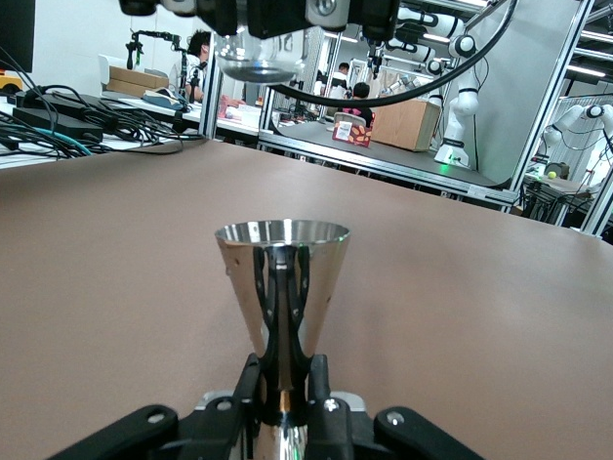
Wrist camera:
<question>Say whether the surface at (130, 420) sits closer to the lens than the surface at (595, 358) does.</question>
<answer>Yes.</answer>
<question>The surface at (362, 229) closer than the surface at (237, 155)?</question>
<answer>Yes.</answer>
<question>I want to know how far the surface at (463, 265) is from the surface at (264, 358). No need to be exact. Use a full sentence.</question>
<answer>The real-world distance between the surface at (463, 265) and the surface at (264, 358) is approximately 52 cm.</answer>
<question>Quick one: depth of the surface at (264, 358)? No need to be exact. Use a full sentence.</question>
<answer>From where the picture was taken, the surface at (264, 358) is about 12 cm away.</answer>
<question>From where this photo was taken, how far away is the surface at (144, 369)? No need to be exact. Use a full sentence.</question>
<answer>Judging by eye, the surface at (144, 369) is 24 cm from the camera.</answer>
